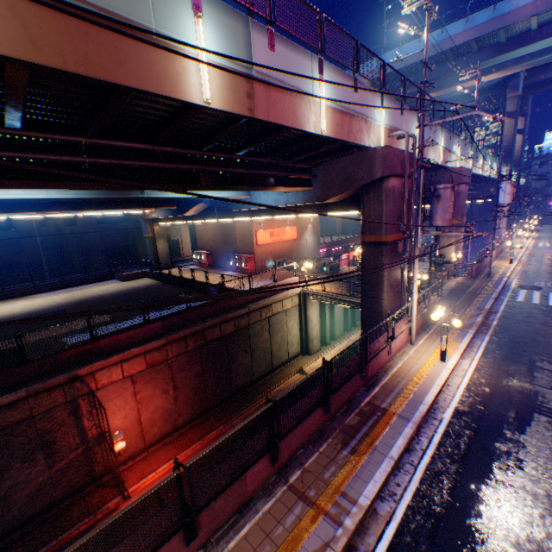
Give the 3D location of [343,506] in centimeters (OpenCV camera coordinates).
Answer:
(153, 521, 623)

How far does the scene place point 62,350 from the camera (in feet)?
41.4

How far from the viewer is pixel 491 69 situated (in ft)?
123

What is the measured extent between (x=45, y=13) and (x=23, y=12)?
318 millimetres

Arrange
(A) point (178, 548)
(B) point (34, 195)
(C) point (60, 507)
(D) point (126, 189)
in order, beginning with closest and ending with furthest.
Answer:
1. (A) point (178, 548)
2. (D) point (126, 189)
3. (B) point (34, 195)
4. (C) point (60, 507)

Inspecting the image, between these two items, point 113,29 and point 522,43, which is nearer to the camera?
point 113,29

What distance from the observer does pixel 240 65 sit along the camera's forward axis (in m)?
7.61

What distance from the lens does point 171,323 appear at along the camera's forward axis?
631 inches

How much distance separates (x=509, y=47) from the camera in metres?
32.2

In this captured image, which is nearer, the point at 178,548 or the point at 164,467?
the point at 178,548

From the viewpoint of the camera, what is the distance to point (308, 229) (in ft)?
121

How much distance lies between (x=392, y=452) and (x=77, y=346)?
540 inches

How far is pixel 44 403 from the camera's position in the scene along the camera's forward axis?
12047 millimetres

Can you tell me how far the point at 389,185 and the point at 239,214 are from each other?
12.9 metres

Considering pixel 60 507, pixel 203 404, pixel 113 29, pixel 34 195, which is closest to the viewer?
pixel 113 29

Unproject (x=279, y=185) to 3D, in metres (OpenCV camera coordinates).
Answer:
(0.20, -4.61, 13.98)

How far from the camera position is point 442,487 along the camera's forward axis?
6.71m

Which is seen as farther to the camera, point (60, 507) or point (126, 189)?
point (60, 507)

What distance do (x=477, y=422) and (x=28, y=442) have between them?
1740 centimetres

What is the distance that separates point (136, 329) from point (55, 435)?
5.53 meters

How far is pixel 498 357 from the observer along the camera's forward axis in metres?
12.0

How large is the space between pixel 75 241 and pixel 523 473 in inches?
1956

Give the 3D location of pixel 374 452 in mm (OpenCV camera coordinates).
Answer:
(2705, 4830, 7559)
